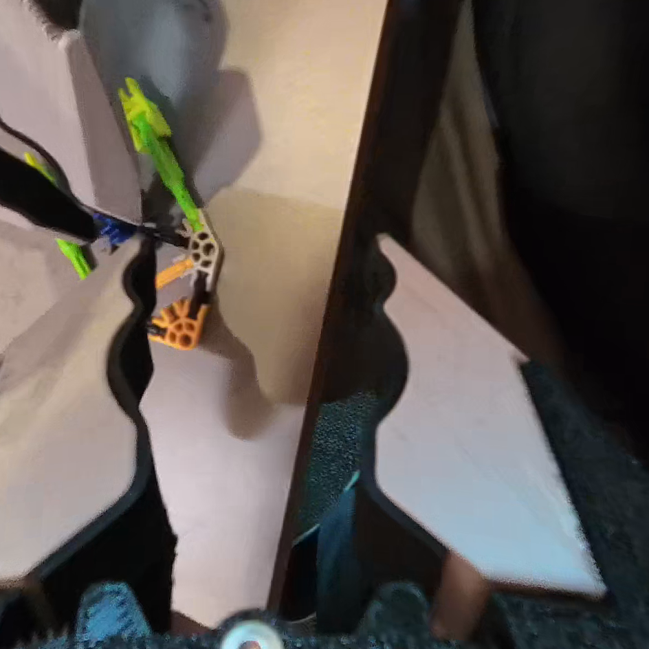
> How far back from pixel (x=534, y=383) is pixel (x=335, y=174) along the optical axis? A rough figure will do.
6 cm.
> Could you estimate how far pixel (x=639, y=14) is from the camera? A rough figure will do.
13 cm.
> Judge whether the orange connector @ (x=179, y=323) lies more than 9 cm away from the camera. Answer yes or no.
Yes.
> Work out how far the grey connector @ (x=203, y=248) is from the camera's viewpoint. A rough figure will do.
15 cm.
